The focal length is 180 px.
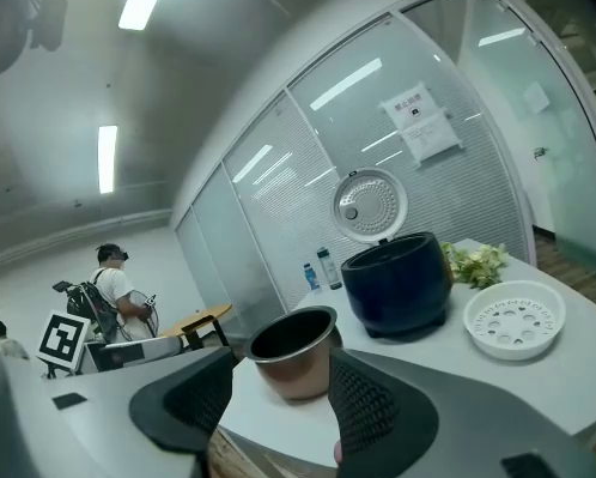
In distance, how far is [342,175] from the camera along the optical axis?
4.382ft

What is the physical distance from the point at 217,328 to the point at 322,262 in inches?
70.89

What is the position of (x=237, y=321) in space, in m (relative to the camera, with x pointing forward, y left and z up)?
(2.640, 0.970, -1.337)

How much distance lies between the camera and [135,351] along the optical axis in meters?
0.137

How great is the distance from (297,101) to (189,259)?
124.90 inches

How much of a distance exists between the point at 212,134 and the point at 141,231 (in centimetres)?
246.6

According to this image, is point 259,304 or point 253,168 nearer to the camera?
point 253,168

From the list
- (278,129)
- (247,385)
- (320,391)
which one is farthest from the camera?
(278,129)

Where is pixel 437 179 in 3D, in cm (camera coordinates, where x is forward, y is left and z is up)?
(100.3, -88.4, 39.3)

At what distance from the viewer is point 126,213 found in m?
2.605

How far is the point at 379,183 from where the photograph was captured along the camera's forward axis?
0.611 m

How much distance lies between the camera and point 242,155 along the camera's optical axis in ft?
6.031

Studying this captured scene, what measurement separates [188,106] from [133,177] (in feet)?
5.156

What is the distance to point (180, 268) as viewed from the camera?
3137mm

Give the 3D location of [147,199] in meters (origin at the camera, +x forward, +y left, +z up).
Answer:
(2.835, 2.882, 0.851)

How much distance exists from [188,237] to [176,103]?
220.8cm

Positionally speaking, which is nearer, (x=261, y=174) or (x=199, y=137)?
(x=261, y=174)

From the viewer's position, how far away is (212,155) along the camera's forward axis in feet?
6.861

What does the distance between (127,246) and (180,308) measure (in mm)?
1596

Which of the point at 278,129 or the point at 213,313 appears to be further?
the point at 213,313

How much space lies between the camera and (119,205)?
2441 mm

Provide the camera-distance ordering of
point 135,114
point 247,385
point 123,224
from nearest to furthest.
point 247,385
point 135,114
point 123,224

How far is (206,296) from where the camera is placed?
3.102 metres
